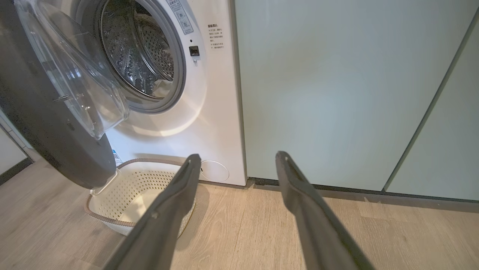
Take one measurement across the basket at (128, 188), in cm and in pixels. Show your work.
Physical span ≈ 24.4 cm
Edges: (102, 221), (153, 158)
Span in the image = √((153 − 102)² + (221 − 158)²) = 81 px
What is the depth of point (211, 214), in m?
0.603
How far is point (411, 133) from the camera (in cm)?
40.8
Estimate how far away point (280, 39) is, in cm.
35.5
